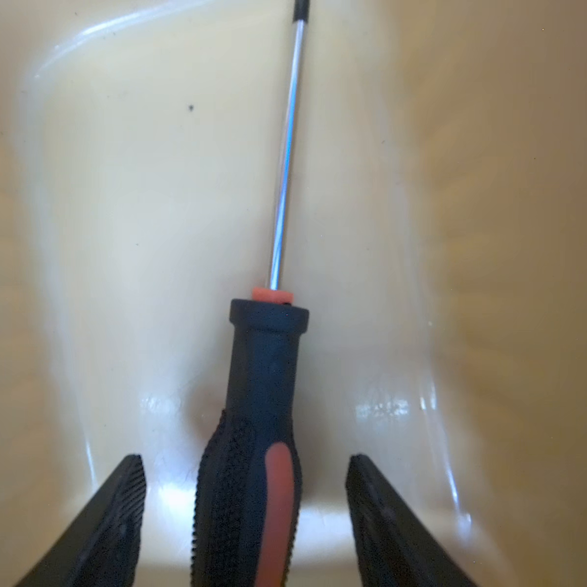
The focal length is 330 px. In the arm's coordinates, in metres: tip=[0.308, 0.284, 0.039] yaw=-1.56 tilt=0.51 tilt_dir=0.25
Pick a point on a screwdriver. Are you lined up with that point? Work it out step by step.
Screwdriver: pixel (248, 498)
Where the gripper would land: (250, 473)
Error right in the picture ≈ 0.001 m
Error up in the picture ≈ -0.001 m
Picture right, in the arm's axes = (cos(yaw), sin(yaw)) = (cos(-1.56), sin(-1.56)) = (0.011, -1.000)
Picture up, in the arm's axes = (-sin(yaw), cos(yaw)) = (1.000, 0.011)
Move = error right * picture right + error up * picture up = 0.001 * (0.011, -1.000) + (-0.001) * (1.000, 0.011) = (-0.001, -0.001) m
Target = tip + move = (0.308, 0.284) + (-0.001, -0.001) = (0.307, 0.283) m
Distance to move = sqrt((-0.001)^2 + (-0.001)^2) = 0.001 m
Lined up (within 0.02 m)? 0.001 < 0.02, so yes
